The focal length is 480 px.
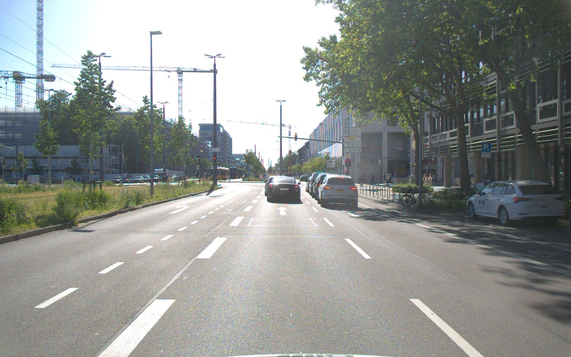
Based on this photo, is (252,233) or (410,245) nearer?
(410,245)

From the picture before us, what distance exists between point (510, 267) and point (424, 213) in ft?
43.7

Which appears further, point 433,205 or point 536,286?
point 433,205

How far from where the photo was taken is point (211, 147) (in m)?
55.3

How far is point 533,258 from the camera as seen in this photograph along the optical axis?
941 cm

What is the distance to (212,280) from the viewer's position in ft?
23.0

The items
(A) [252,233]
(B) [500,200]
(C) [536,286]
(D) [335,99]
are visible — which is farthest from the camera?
(D) [335,99]

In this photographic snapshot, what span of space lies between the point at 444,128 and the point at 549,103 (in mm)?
21193

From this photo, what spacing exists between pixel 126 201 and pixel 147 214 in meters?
1.87

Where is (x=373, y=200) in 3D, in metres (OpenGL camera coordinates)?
(5.49, -1.58, -31.49)

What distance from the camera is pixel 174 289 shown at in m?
6.55

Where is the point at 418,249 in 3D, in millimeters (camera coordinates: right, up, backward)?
(2790, -1520, -10418)

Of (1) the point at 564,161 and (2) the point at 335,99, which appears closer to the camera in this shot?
(2) the point at 335,99

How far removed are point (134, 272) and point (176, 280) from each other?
94 cm

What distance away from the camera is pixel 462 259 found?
905 centimetres

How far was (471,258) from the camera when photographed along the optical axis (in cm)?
920

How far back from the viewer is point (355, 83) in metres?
33.9

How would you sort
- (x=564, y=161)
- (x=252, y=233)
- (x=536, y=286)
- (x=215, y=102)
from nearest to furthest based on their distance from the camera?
(x=536, y=286), (x=252, y=233), (x=564, y=161), (x=215, y=102)

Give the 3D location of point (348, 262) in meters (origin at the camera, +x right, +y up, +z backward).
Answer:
(1.04, -1.48, -8.56)

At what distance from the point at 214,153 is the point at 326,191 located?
32850mm

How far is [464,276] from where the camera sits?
752cm

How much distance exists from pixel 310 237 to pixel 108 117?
1173cm

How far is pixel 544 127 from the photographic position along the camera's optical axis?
29401 millimetres
